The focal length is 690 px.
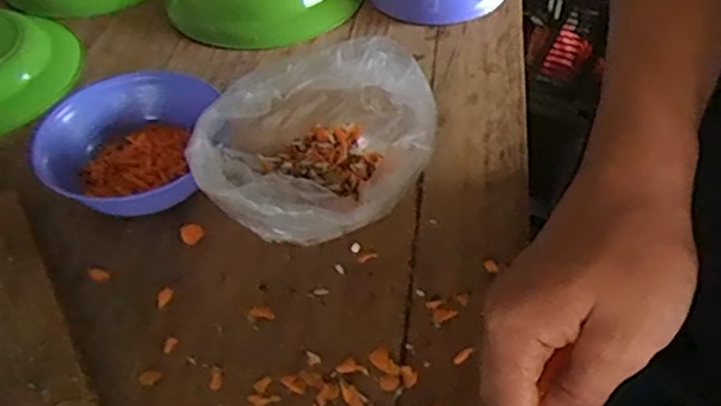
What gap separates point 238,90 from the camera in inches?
20.18

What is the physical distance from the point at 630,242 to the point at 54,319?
37.4cm

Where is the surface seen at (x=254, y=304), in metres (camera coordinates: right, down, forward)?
(-0.072, 0.069, 0.469)

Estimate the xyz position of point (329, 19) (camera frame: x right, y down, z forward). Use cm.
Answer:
(-3.2, -18.9, 71.0)

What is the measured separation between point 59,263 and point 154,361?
12.1 centimetres

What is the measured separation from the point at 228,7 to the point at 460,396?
481 millimetres

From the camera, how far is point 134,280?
0.486 metres

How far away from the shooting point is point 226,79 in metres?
0.649

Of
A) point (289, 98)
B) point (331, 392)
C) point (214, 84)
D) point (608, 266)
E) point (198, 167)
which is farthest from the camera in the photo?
point (214, 84)

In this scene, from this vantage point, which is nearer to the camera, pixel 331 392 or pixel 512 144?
pixel 331 392

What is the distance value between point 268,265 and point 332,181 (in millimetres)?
81

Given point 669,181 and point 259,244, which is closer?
point 669,181

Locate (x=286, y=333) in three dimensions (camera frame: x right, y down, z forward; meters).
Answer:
(-0.049, 0.085, 0.454)

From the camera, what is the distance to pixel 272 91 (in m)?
0.513

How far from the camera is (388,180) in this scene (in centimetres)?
48.5

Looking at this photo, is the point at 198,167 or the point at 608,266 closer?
the point at 608,266

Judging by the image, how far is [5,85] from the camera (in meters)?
0.649

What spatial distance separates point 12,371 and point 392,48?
340mm

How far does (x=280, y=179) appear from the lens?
1.494 feet

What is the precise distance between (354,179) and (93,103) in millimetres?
229

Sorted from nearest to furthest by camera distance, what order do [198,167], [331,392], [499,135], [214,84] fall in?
[331,392] < [198,167] < [499,135] < [214,84]

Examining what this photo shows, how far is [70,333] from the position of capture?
459 millimetres

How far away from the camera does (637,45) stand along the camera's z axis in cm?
31.2
